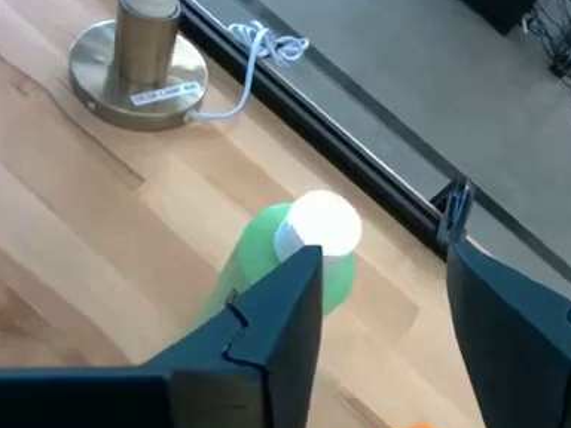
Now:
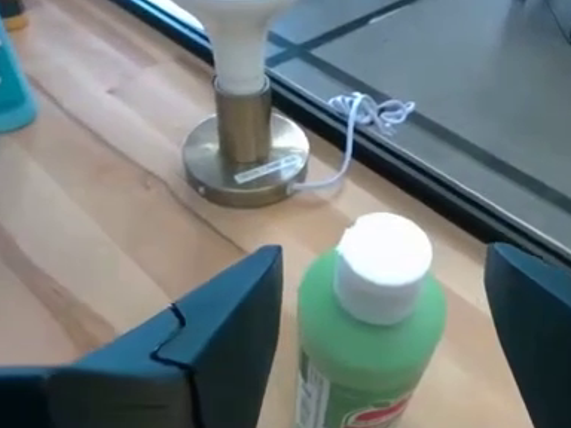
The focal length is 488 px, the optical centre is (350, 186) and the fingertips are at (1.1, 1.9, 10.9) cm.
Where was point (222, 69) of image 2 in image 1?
out of view
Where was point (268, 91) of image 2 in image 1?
[178, 16]
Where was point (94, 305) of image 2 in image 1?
out of view
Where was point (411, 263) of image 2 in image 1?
[347, 237]
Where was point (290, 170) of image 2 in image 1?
[189, 97]
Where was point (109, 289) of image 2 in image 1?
out of view
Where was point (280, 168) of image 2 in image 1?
[179, 95]
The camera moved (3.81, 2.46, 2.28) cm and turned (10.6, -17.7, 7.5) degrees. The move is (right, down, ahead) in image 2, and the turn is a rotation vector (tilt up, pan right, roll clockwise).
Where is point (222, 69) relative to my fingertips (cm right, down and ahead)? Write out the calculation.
In image 1: out of view, so can't triangulate
Estimated depth: about 31.3 cm
Right of the camera = (x - centre x) * depth / focal length = (222 - 350) * 31.3 / 488 = -8.2 cm
Down from the camera = (y - centre y) * depth / focal length = (69 - 186) * 31.3 / 488 = -7.5 cm
Offset = (right, down, depth) - fingertips = (-8.2, -7.5, 31.3) - (1.1, 1.9, 10.9) = (-9.3, -9.4, 20.4) cm
Is that point where the fingertips would close? no
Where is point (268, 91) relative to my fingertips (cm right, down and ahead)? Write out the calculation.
In image 1: (178, 16)
Lens distortion: small
Without the rotation = (178, 16) rotated by (-10.6, 17.7, -7.5) degrees = (326, 131)
Parallax in x = 326 - 268 = 58 px
Pixels from centre = 326 - 350 = -24 px
Depth = (focal length * move right - pixels from centre * move ahead) / parallax = (488 * 3.81 - (-24) * 2.28) / 58 = (1859.28 - (-54.72)) / 58 = 1914 / 58 = 33.0 cm
Right of the camera = (x - centre x) * depth / focal length = (268 - 350) * 33.0 / 488 = -5.5 cm
Down from the camera = (y - centre y) * depth / focal length = (91 - 186) * 33.0 / 488 = -6.4 cm
Offset = (right, down, depth) - fingertips = (-5.5, -6.4, 33.0) - (1.1, 1.9, 10.9) = (-6.6, -8.3, 22.1) cm
Is that point where the fingertips would close? no
